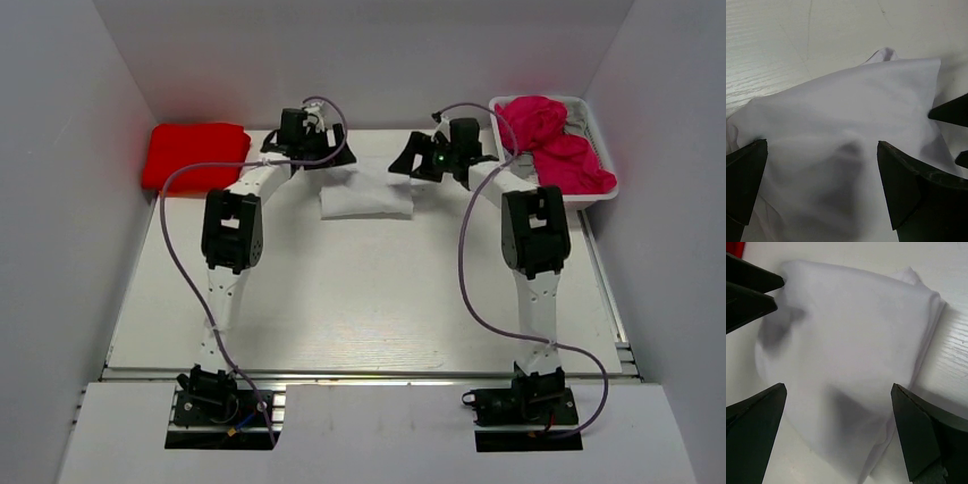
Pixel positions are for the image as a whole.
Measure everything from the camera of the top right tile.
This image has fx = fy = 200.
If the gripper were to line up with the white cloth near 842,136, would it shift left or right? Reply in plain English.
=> To line up with the white cloth near 842,136, the gripper must shift right.
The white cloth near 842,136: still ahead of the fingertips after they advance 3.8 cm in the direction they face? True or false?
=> False.
